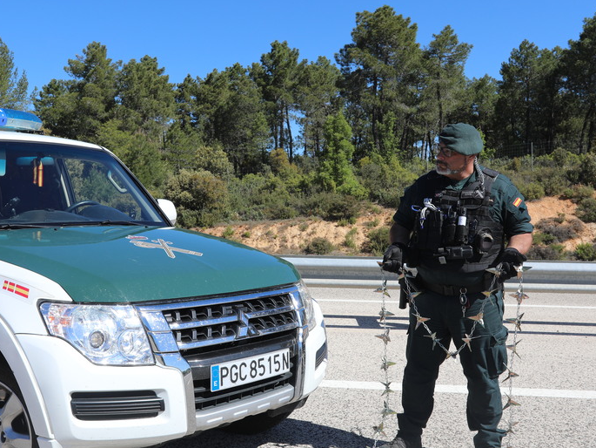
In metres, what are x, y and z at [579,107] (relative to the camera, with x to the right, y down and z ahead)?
(22.21, -9.26, 57.42)

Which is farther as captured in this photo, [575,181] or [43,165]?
[575,181]

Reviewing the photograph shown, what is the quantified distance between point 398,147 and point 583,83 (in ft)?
47.7

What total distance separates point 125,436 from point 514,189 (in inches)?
95.7

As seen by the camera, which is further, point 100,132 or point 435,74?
point 435,74

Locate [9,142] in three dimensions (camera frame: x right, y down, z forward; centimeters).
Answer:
(-179, -50, 413)

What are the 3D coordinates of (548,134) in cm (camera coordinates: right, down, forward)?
(2131, -765, 6155)

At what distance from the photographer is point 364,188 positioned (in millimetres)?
35322

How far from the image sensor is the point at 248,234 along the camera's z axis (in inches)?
1242

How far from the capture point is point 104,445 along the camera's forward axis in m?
2.76

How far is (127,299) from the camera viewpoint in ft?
9.27

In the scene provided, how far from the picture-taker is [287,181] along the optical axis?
42.2m

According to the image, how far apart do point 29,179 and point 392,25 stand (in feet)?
186

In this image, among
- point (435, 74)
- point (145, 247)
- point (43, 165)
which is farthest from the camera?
point (435, 74)

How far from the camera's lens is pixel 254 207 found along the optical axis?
36100mm

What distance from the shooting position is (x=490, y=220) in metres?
3.74

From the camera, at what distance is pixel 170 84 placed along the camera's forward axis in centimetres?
6322

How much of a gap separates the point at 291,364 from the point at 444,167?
1344mm

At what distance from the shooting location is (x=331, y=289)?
11084mm

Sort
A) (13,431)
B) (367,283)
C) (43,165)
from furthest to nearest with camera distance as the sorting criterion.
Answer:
1. (367,283)
2. (43,165)
3. (13,431)

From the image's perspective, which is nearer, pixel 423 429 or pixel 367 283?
pixel 423 429

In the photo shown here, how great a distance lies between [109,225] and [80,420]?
1.57 metres

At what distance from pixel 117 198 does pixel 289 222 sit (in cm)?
2806
